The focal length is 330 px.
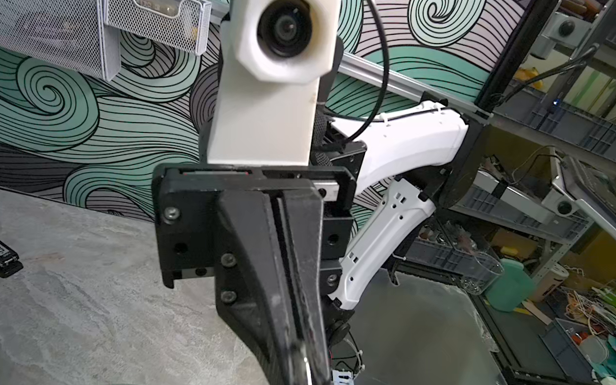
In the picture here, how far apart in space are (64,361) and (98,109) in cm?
44.5

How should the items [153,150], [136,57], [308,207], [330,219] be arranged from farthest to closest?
[153,150] → [136,57] → [330,219] → [308,207]

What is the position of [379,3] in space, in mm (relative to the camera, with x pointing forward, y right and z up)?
(621, 126, 306)

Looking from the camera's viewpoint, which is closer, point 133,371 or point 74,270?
point 133,371

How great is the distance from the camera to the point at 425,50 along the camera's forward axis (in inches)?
26.15

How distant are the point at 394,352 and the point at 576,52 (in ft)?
2.006

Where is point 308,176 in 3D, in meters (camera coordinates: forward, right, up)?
(0.170, 0.001, 0.007)

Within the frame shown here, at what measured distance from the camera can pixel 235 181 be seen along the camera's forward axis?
0.495 ft

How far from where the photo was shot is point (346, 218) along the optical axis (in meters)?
0.190

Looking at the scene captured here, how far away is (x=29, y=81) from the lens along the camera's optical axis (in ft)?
2.105

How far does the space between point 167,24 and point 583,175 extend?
704 millimetres

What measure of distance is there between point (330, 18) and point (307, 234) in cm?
7.7

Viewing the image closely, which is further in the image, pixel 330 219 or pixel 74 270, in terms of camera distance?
pixel 74 270

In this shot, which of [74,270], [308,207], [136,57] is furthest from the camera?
[136,57]

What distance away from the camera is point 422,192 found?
45.3cm

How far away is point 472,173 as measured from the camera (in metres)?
0.448

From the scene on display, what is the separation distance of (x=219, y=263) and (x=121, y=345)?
1.476 feet

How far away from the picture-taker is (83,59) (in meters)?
0.553

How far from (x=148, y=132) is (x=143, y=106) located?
0.049 m

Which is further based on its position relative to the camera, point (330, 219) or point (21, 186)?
point (21, 186)

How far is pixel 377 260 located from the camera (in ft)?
1.597

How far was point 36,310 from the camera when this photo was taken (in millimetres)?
484

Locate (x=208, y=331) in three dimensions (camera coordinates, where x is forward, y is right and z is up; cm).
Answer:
(54.4, -17.0, -22.5)
